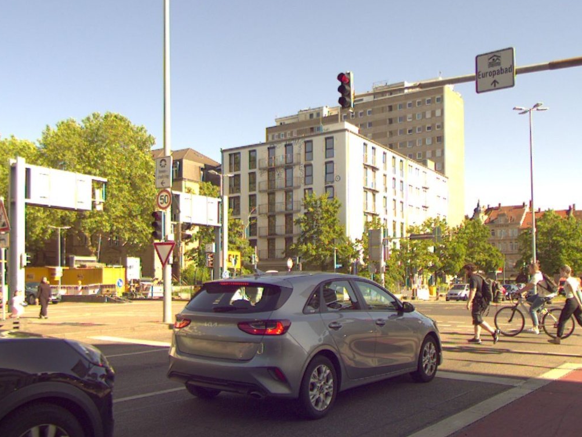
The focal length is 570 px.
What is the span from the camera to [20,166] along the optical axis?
27387 mm

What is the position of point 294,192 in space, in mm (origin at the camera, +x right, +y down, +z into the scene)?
(369, -3030, 69657)

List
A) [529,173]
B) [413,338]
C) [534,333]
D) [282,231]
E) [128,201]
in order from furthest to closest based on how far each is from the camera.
[282,231] → [128,201] → [529,173] → [534,333] → [413,338]

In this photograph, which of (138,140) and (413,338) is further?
(138,140)

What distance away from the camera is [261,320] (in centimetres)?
553

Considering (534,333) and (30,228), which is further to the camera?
(30,228)

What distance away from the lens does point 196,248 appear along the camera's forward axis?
205ft

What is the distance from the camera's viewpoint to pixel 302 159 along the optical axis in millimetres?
69535

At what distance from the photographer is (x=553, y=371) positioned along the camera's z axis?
845 cm

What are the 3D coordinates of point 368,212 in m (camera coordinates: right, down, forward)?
(9.52, -0.65, 71.30)

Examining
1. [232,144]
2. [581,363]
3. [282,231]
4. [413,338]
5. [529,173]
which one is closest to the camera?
[413,338]

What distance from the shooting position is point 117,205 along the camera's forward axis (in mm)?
62958

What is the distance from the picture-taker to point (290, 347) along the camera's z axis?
5451 millimetres

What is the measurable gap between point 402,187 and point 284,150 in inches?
724

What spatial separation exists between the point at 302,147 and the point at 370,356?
209ft

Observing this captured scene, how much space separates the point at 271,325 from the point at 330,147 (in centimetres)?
6271

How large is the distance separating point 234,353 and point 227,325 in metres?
0.30

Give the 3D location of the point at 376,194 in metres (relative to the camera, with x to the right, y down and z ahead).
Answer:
(10.86, -2.91, 73.64)

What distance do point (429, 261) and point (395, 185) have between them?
10961 mm

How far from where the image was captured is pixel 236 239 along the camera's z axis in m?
63.9

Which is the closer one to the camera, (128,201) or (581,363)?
(581,363)

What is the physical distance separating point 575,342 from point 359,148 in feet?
194

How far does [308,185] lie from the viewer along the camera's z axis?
68730 millimetres
